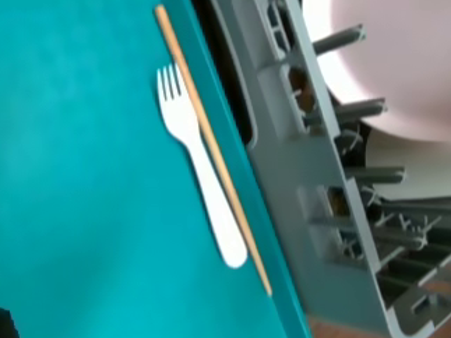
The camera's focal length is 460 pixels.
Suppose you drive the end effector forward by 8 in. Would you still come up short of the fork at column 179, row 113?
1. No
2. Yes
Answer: 2
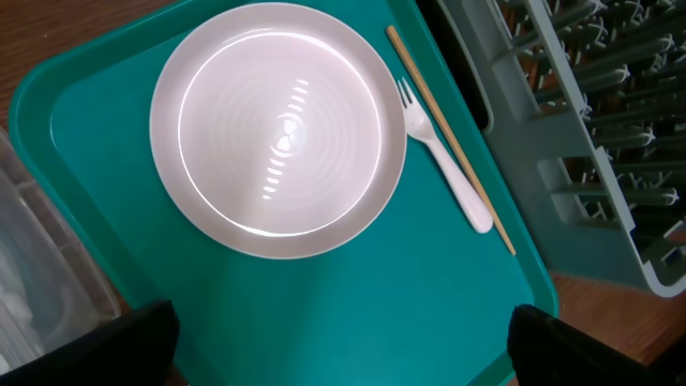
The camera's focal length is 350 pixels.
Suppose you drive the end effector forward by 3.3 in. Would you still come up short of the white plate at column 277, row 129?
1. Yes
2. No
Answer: 1
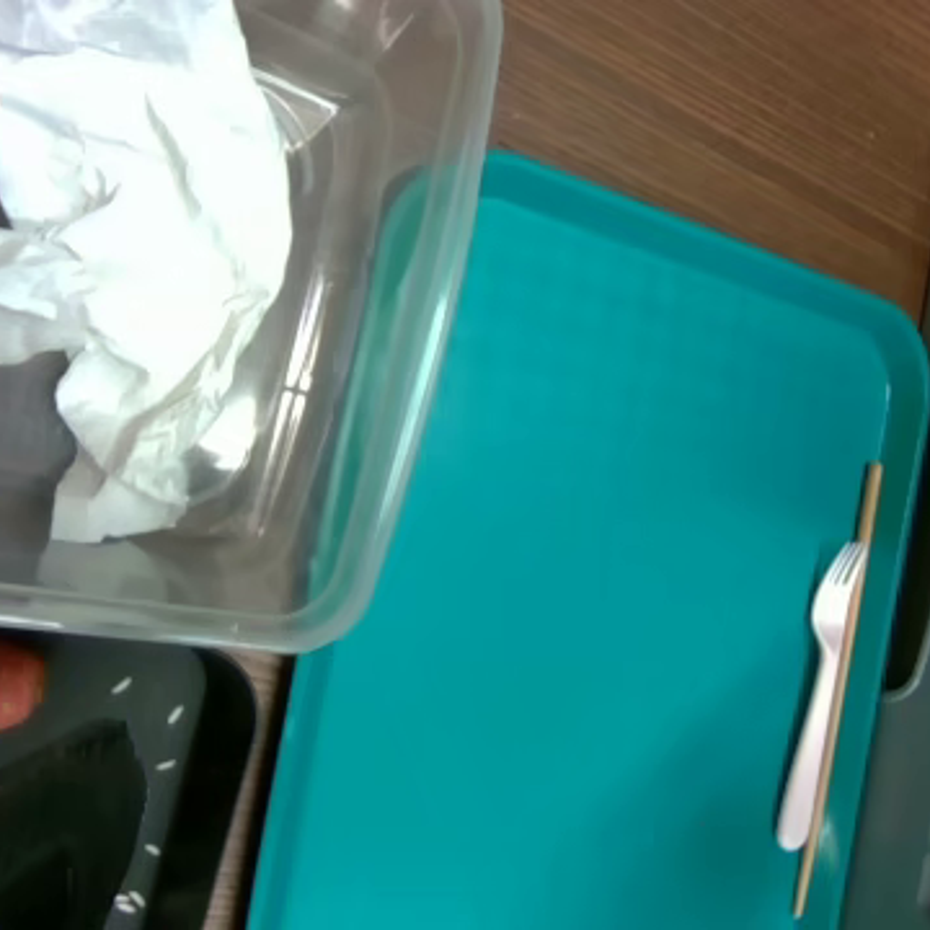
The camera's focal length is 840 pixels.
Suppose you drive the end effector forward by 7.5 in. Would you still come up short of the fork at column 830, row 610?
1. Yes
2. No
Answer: 1
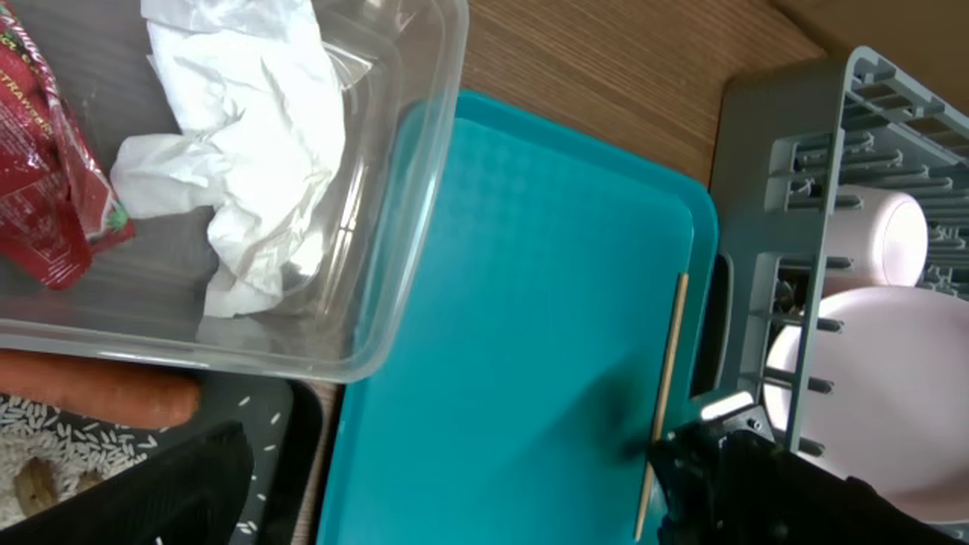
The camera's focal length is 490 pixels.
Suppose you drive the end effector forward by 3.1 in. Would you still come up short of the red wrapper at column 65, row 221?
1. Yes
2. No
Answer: 1
